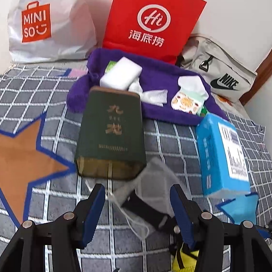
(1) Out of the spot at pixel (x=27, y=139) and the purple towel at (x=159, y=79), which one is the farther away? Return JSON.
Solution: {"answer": "purple towel at (x=159, y=79)"}
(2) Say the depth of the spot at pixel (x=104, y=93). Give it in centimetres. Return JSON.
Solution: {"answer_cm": 20}
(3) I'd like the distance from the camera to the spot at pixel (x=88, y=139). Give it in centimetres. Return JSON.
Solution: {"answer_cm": 15}
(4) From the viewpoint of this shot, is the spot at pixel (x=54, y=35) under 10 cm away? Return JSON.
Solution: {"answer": false}
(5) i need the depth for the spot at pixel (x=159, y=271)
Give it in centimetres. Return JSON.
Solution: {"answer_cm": 13}
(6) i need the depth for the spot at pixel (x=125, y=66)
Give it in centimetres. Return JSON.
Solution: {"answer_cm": 28}
